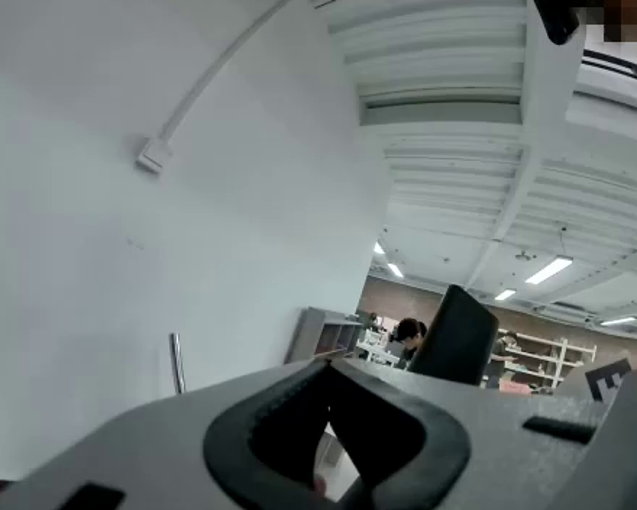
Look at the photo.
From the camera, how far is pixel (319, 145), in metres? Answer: 1.20
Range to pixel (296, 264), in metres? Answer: 1.25
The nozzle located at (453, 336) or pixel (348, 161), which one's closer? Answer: nozzle located at (453, 336)
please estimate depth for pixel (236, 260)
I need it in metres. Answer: 0.90
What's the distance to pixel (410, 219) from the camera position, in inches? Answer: 128
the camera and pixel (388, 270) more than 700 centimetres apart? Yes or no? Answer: No.
